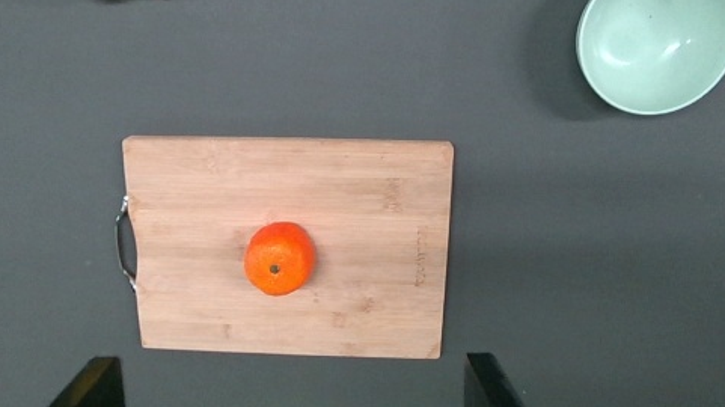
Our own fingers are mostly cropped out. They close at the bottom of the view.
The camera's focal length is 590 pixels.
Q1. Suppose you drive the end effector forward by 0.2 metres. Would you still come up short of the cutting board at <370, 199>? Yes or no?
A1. yes

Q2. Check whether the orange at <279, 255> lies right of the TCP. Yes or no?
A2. no

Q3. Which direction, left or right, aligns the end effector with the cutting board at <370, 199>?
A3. right

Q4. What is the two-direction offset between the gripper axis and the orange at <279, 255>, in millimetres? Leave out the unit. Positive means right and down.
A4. [-41, 50]

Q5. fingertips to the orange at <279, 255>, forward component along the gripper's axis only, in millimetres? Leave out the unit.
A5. 384

